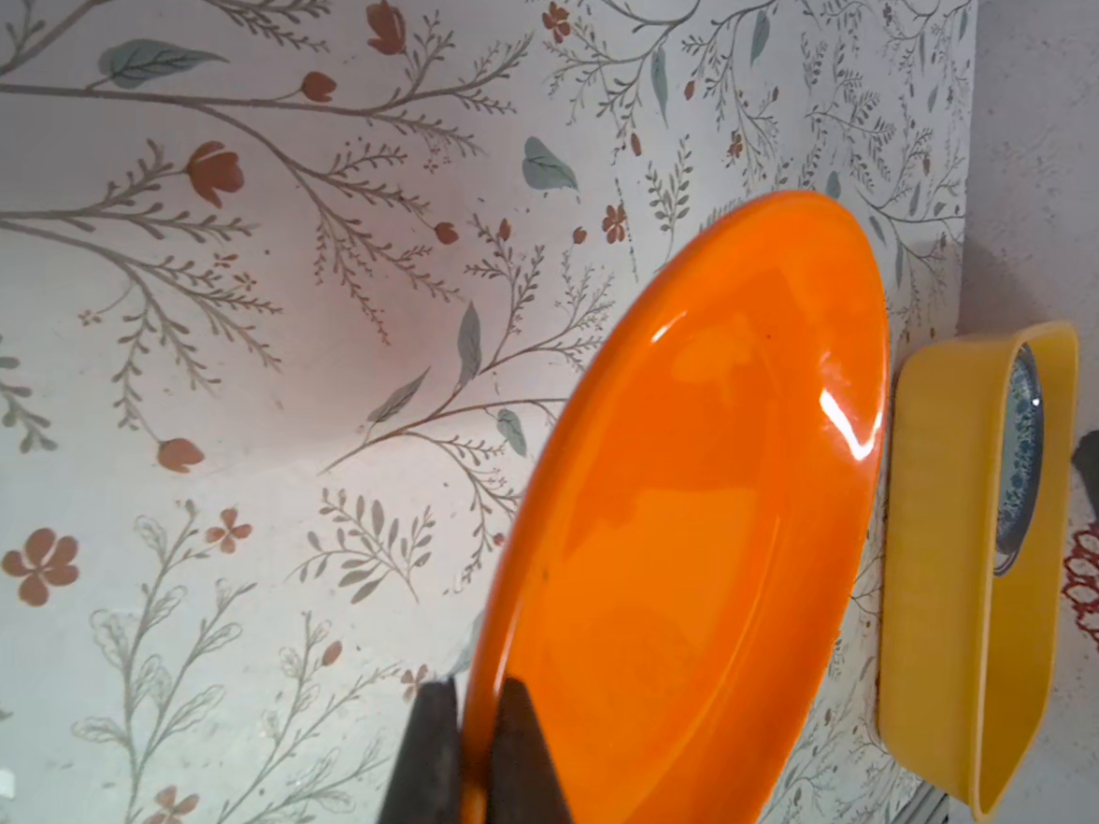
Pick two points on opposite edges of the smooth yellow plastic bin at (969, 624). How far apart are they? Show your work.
Real size ≈ 31.5 cm
Edge pixels: (954, 797), (991, 336)
Size in pixels = √((991 - 954)² + (797 - 336)²) = 462 px
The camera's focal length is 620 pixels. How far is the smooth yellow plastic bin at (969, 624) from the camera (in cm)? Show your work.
Depth = focal length × real size / size in pixels = 620 × 31.5 / 462 = 42.3 cm
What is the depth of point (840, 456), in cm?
17.1
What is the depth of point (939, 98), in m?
0.515
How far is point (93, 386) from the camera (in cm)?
16.2
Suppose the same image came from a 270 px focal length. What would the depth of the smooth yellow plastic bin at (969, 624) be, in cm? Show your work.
Depth = focal length × real size / size in pixels = 270 × 31.5 / 462 = 18.4 cm
